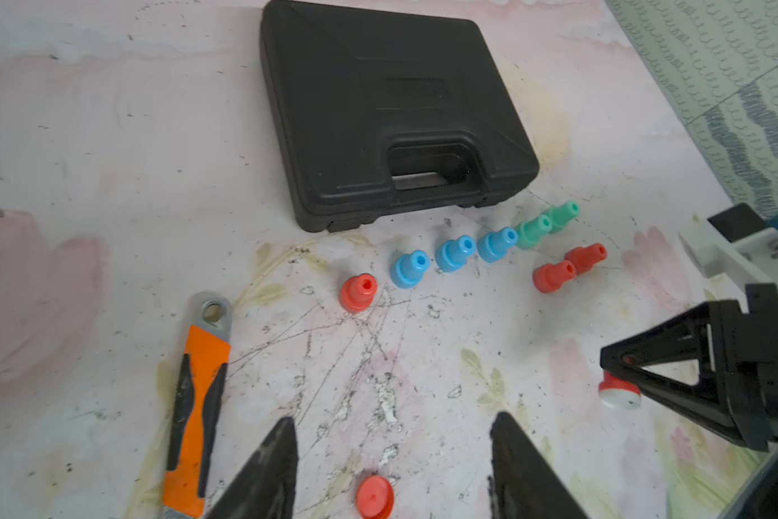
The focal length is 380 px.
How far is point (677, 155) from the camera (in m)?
0.587
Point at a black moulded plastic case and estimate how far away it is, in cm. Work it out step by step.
Location: (388, 102)
Opposite edges: (382, 10), (416, 210)
Apparent size = √((416 - 382)² + (210 - 10)²) = 203 px
Real size ≈ 18.5 cm
Depth = focal length × real size / apparent size = 380 × 18.5 / 203 = 34.6 cm
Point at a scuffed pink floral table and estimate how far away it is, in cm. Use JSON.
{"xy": [42, 131], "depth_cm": 27.4}
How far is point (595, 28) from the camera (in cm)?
64.7
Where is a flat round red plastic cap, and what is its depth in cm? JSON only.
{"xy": [375, 498], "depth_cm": 26.1}
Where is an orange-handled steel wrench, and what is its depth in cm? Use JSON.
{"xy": [195, 403], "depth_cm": 23.5}
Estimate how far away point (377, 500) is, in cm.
26.1
